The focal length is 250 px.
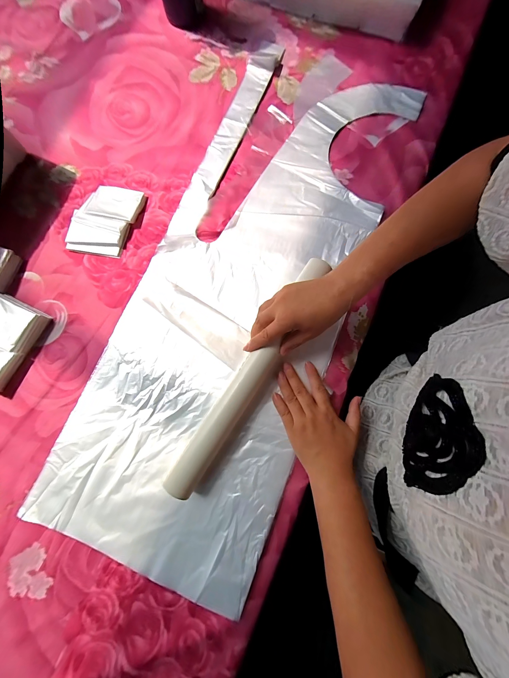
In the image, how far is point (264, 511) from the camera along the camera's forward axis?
32.3 centimetres

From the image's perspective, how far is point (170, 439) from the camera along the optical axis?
34.6 cm

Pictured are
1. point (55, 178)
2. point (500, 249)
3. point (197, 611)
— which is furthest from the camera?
point (55, 178)

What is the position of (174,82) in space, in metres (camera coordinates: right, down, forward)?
(-0.144, -0.460, 0.452)

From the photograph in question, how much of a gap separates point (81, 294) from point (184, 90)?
1.332 feet

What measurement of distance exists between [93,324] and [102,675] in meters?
0.426

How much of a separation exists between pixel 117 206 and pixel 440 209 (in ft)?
1.439

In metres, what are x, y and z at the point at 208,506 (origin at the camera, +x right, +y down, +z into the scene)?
(-0.060, 0.219, 0.329)

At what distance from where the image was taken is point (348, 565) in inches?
9.71

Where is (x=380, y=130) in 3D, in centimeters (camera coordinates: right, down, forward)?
(21.6, -35.6, 43.0)

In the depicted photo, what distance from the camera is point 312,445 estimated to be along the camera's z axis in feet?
1.036

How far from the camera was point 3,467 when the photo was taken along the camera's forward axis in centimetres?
34.2

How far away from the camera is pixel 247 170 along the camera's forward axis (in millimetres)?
426

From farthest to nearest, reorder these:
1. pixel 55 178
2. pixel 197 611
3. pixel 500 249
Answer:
pixel 55 178, pixel 197 611, pixel 500 249

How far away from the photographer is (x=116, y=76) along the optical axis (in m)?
0.455

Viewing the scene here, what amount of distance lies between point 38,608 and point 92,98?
773 mm

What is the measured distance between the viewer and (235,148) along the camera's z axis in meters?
0.427

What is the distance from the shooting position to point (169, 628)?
0.996ft

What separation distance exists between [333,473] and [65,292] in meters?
0.459

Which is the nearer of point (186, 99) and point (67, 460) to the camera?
point (67, 460)

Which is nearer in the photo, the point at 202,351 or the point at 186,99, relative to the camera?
the point at 202,351

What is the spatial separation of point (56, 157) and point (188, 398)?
1.561 ft

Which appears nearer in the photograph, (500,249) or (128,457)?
(500,249)
